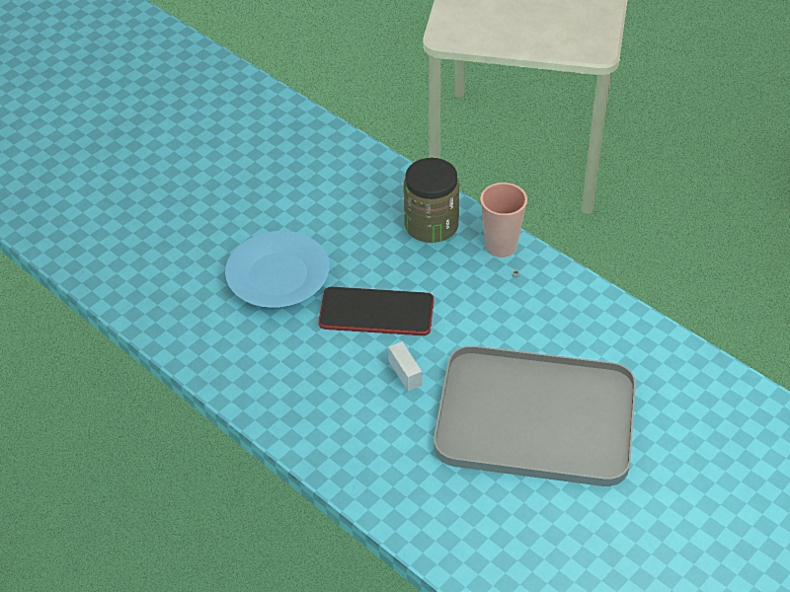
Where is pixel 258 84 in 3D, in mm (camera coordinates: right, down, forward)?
(-226, -349, 2156)

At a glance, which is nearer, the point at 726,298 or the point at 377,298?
the point at 377,298

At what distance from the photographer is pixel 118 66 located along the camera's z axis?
2.195 metres

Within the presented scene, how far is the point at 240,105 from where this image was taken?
83.55 inches

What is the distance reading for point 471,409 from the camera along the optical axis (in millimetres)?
1703

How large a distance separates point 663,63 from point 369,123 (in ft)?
2.728

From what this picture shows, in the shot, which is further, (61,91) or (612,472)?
(61,91)

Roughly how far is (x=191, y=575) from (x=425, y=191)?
3.625 ft

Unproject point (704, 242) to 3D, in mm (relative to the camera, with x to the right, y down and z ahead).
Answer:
(741, -129, 3128)

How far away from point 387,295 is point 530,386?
0.813 feet

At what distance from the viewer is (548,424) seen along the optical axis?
1685mm

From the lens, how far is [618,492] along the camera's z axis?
5.308ft

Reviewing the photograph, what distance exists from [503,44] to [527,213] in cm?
47.2

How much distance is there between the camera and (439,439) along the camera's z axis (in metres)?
1.673

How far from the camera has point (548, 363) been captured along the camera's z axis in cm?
175.1

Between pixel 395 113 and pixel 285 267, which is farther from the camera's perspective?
pixel 395 113

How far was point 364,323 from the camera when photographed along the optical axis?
5.901ft
